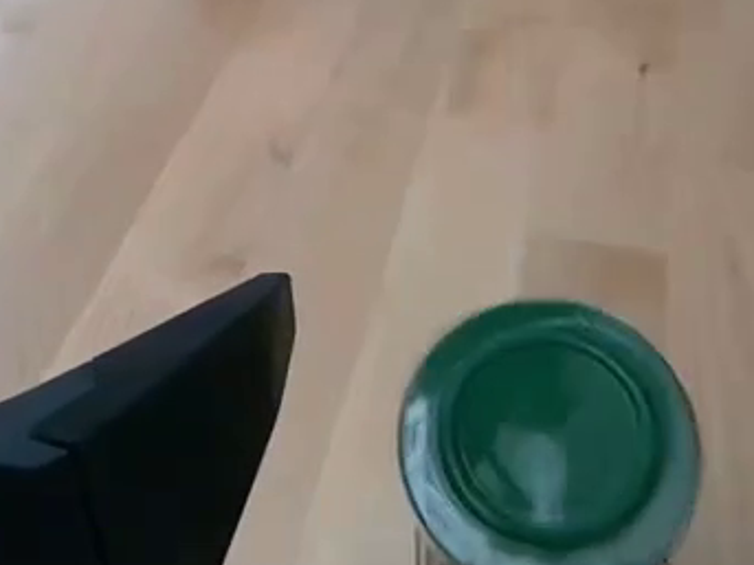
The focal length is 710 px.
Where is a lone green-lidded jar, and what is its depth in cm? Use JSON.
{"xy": [552, 434], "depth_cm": 10.3}
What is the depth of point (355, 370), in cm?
22.1
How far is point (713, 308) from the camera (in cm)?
23.4
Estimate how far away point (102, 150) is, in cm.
27.4
